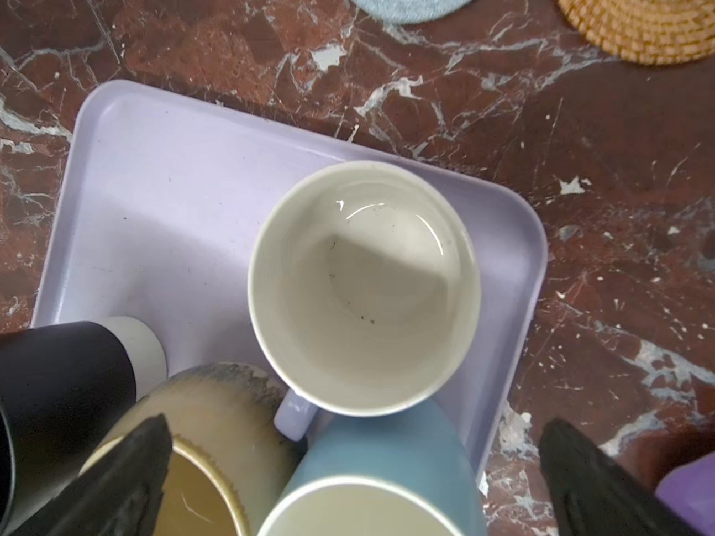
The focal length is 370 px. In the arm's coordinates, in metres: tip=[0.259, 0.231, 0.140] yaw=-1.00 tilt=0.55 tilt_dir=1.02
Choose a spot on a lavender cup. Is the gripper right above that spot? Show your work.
Lavender cup: pixel (363, 283)
Where the gripper would land: (401, 317)
Offset right in the picture ≈ -0.021 m
Offset up in the picture ≈ 0.018 m
Picture right, in the arm's axes = (cos(yaw), sin(yaw)) = (cos(-1.00), sin(-1.00)) = (0.540, -0.841)
Picture up, in the arm's axes = (-sin(yaw), cos(yaw)) = (0.841, 0.540)
Move = offset right * picture right + offset up * picture up = -0.021 * (0.540, -0.841) + 0.018 * (0.841, 0.540) = (0.004, 0.027) m
Target = tip + move = (0.259, 0.231) + (0.004, 0.027) = (0.263, 0.258) m
Length of the move = sqrt(0.004^2 + 0.027^2) = 0.027 m
Lined up (within 0.02 m)? 0.027 >= 0.02, so no
